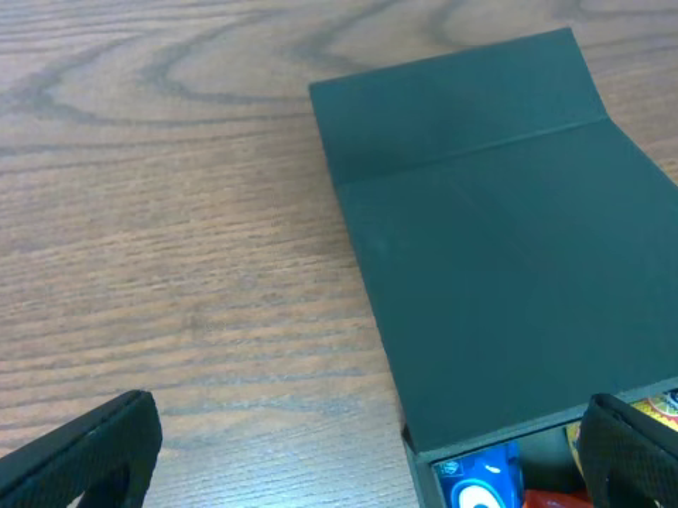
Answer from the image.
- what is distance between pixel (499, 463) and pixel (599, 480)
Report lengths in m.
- approximately 0.17 metres
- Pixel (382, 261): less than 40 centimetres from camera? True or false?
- true
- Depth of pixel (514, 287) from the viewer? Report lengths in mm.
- approximately 242 millimetres
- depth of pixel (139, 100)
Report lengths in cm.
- approximately 33 centimetres
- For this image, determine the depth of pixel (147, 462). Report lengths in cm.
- approximately 10 centimetres
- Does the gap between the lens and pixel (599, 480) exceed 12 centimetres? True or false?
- false
